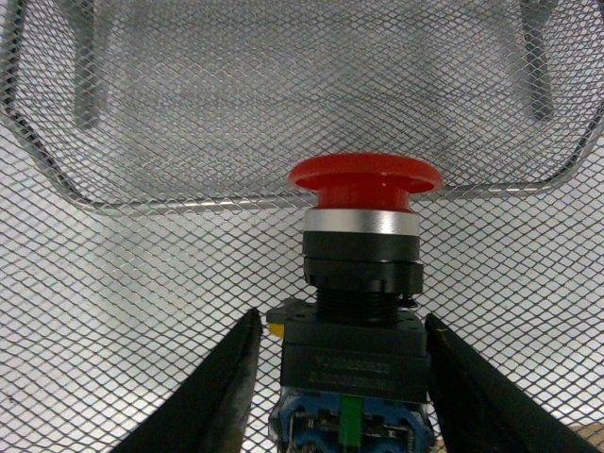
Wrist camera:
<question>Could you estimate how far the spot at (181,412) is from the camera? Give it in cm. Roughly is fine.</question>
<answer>6 centimetres</answer>
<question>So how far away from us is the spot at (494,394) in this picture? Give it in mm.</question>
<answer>72 millimetres</answer>
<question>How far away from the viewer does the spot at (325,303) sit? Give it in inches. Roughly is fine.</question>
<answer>4 inches</answer>
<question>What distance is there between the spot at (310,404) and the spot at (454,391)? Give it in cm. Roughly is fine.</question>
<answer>3 centimetres</answer>
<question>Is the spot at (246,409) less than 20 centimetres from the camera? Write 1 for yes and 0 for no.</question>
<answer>1</answer>
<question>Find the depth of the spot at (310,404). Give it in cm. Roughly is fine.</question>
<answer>9 centimetres</answer>
